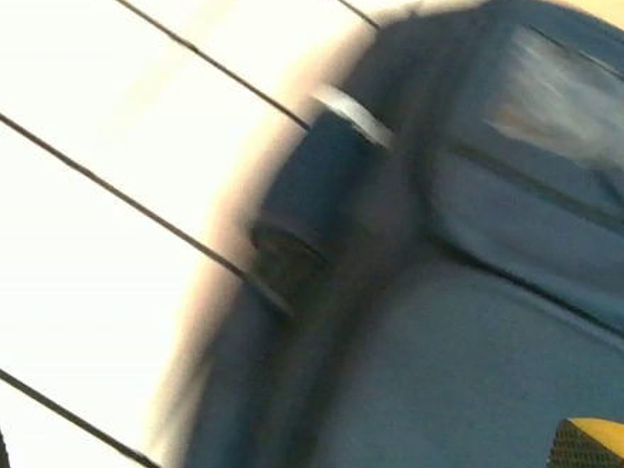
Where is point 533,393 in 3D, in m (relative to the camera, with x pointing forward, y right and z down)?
(0.210, 0.081, 0.058)

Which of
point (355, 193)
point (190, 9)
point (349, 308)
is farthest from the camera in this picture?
point (190, 9)

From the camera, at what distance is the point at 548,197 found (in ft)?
0.854

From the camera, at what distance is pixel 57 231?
0.856ft

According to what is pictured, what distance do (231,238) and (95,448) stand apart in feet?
0.390

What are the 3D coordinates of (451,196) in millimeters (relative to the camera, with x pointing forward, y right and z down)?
(245, 59, -16)

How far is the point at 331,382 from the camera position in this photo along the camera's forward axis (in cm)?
20.1

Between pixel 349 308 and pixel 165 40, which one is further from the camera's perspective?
pixel 165 40

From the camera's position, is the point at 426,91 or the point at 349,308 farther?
the point at 426,91

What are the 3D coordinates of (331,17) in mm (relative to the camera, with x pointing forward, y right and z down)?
(367, 12, -140)

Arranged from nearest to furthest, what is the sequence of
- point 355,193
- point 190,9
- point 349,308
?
point 349,308 < point 355,193 < point 190,9

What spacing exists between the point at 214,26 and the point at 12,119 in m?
0.130

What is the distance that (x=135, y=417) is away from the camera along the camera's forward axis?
0.807ft

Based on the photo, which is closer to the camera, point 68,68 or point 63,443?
point 63,443

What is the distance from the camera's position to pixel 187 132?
0.304 meters

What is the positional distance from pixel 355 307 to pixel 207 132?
0.468 feet

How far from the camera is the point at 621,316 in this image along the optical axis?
240mm

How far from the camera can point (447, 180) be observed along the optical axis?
24.9 centimetres

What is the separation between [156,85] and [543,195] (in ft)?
0.676

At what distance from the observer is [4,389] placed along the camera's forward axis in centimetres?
23.1

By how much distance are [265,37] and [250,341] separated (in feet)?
0.650

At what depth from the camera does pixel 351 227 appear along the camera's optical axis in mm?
253

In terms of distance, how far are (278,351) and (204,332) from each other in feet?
0.186
